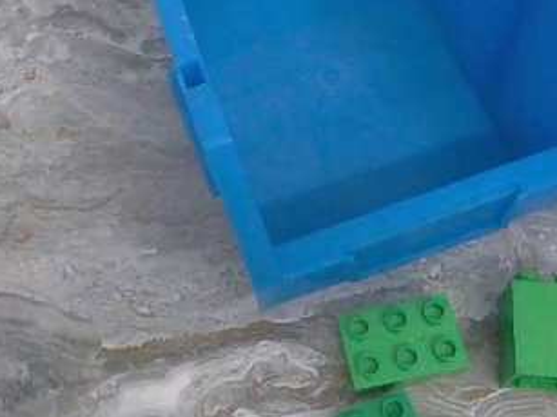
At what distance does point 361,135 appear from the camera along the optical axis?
14.23 inches

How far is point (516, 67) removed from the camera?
31.4 cm

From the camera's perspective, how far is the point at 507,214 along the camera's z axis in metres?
0.306

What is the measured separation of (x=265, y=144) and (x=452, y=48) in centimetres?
11.0

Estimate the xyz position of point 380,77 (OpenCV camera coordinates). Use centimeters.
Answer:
(5.3, -6.9, 37.4)

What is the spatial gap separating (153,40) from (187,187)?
97 mm

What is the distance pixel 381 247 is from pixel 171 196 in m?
0.121

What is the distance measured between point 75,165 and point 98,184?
1.8cm

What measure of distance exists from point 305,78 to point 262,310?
0.413 ft

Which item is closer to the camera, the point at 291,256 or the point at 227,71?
the point at 291,256

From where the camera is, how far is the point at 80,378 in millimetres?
327

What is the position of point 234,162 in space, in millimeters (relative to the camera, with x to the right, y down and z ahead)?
(-15, -16, 247)

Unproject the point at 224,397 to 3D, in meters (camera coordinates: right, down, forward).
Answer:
(-0.025, 0.084, 0.319)

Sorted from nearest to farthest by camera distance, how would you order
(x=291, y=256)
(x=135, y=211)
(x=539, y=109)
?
(x=291, y=256) < (x=539, y=109) < (x=135, y=211)

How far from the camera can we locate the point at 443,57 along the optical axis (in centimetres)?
37.4

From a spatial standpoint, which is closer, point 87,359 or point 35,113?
point 87,359

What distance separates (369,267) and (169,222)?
107 mm

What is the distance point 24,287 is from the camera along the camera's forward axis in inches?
13.67

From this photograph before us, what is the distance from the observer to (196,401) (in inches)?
12.58

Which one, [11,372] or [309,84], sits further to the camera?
[309,84]

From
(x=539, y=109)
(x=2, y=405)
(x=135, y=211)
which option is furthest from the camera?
(x=135, y=211)

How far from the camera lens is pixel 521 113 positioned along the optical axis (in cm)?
32.3

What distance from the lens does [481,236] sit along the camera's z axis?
31.9 cm
